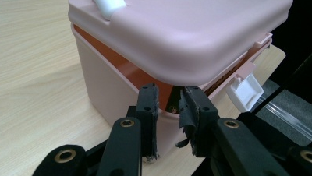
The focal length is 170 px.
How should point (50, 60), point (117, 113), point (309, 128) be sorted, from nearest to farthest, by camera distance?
point (117, 113) → point (50, 60) → point (309, 128)

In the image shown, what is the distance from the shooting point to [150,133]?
0.077 m

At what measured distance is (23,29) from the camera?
34.2cm

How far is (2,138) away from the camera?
8.02 inches

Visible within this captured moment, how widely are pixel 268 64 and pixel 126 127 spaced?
459 mm

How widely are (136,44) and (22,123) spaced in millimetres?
218

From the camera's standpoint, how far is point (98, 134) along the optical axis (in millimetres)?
228

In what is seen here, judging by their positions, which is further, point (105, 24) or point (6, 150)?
point (6, 150)

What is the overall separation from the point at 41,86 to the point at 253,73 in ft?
1.376

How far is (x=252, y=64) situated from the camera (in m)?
0.177

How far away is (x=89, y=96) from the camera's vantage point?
0.805 feet

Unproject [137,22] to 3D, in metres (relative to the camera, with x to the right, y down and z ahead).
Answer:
(-0.010, -0.036, 0.093)

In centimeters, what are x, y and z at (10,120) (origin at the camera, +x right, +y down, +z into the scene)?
(-19.3, 4.3, 21.9)

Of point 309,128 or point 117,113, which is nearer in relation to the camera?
point 117,113

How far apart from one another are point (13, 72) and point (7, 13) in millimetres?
196

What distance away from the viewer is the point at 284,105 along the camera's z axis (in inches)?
50.02

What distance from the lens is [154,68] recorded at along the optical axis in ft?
0.313
